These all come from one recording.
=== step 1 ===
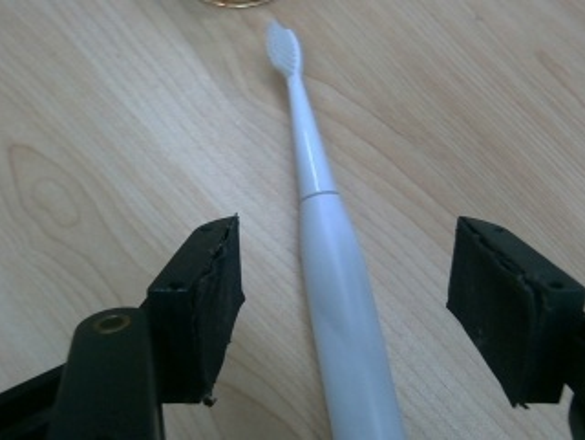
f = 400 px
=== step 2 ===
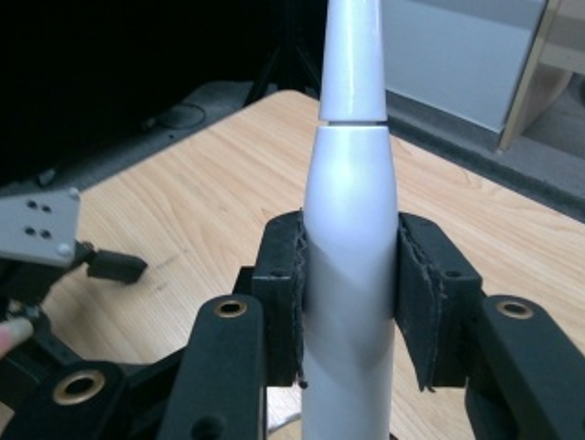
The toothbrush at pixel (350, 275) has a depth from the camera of 0.091 meters.
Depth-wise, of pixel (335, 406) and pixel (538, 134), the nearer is pixel (335, 406).
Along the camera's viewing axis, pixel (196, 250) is 0.348 meters out.
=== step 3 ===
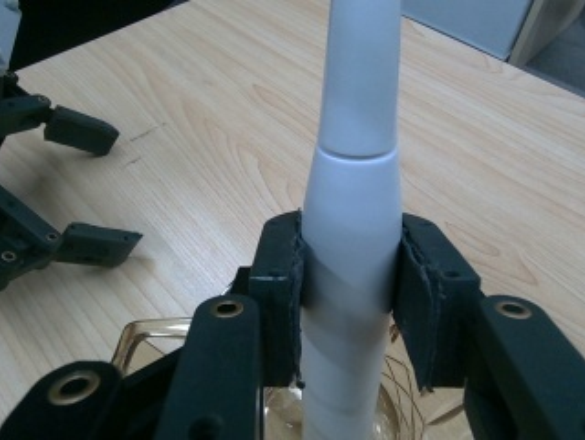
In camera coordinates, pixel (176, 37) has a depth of 0.371 meters.
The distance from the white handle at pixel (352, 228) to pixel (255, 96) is 0.257 meters.
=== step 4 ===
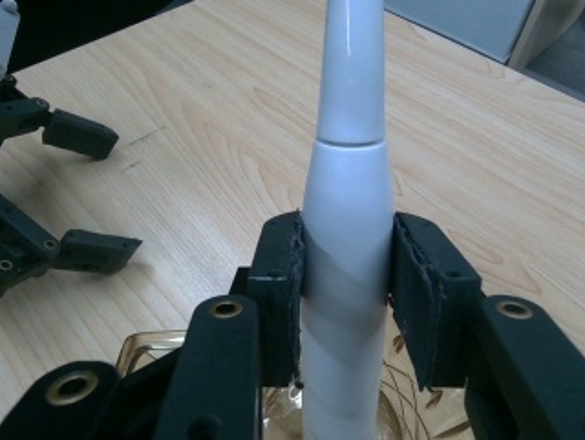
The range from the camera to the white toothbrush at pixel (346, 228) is 0.090 meters.
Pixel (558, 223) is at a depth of 0.241 meters.
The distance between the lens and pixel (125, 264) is 0.231 meters.
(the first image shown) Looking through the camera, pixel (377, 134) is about 0.183 meters away.
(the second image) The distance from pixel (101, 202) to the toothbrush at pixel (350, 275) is 0.371 meters.
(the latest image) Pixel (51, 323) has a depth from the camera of 0.213 meters.
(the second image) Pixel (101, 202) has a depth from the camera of 0.401 meters.
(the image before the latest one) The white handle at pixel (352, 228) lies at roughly 0.086 meters from the camera.
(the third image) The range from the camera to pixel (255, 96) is 0.318 meters.
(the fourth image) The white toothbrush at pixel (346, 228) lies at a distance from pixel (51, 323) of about 0.192 meters.
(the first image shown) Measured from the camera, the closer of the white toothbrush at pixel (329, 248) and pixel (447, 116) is the white toothbrush at pixel (329, 248).
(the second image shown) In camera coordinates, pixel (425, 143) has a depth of 1.392 meters.
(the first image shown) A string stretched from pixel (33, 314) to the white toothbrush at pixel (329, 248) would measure 0.116 meters.
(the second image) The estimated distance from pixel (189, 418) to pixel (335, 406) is 0.061 meters.
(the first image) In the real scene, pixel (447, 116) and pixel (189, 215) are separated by 0.129 meters, point to point.
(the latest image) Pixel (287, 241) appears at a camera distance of 0.089 meters.
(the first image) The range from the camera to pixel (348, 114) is 0.185 meters.
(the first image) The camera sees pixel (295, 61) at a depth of 0.178 meters.
